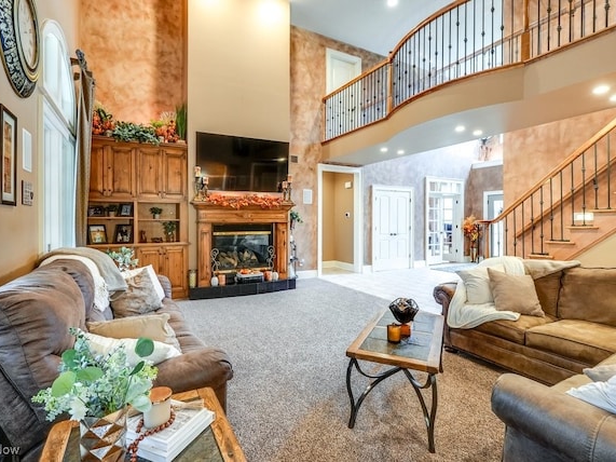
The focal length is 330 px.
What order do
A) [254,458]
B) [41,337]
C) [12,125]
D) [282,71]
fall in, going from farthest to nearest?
[282,71]
[12,125]
[254,458]
[41,337]

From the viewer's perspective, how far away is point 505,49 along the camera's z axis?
265 inches

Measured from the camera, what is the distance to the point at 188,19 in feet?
18.1

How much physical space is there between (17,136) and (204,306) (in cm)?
327

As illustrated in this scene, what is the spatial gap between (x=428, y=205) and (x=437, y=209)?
56cm

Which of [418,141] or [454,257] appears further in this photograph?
[454,257]

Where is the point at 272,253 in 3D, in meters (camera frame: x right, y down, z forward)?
(-0.67, 0.42, 6.27)

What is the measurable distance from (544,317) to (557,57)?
2672 mm

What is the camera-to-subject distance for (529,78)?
371 centimetres

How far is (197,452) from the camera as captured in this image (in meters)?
1.05

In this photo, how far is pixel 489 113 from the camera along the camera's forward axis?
13.7 feet

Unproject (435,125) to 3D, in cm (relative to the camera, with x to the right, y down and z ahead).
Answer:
(180, -149, 471)

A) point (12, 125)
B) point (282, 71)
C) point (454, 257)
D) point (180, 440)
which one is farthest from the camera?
point (454, 257)

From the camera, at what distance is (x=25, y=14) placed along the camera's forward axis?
237cm

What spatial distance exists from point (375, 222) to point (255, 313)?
4489mm

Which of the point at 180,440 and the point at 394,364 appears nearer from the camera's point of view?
the point at 180,440

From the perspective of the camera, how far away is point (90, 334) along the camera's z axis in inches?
63.6

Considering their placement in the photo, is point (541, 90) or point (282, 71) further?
point (282, 71)

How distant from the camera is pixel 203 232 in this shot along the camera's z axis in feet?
18.1

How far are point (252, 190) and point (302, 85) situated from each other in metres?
2.89

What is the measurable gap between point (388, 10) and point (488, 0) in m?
1.91

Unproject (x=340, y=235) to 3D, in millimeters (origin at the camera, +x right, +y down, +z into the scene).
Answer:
(837, 124, 8601)

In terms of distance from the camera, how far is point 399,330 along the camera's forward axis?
2257 millimetres
